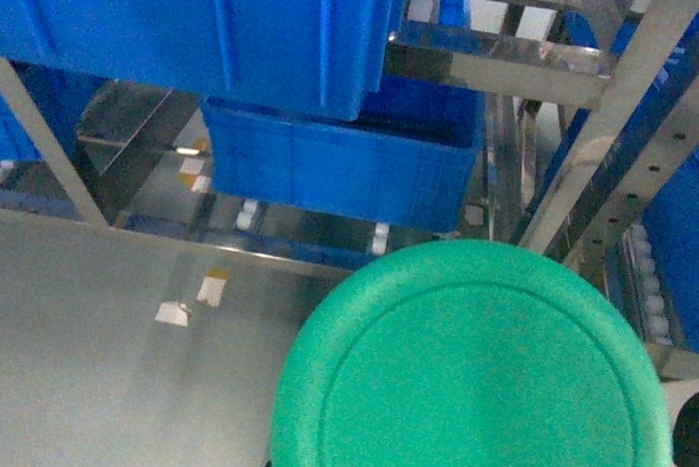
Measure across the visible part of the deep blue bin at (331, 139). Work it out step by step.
Actual size ≈ 40.6 cm
Edge pixels: (205, 118), (473, 164)
Size in pixels = √((473 - 205)² + (164 - 118)²) = 272 px
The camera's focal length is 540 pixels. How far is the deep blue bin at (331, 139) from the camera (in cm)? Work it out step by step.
Distance = focal length · actual size / size in pixels = 540 · 40.6 / 272 = 80.6 cm
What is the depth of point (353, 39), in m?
0.328
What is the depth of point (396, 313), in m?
0.064
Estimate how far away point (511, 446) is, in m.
0.065
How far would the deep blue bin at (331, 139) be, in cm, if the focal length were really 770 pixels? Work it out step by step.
Distance = focal length · actual size / size in pixels = 770 · 40.6 / 272 = 114.9 cm
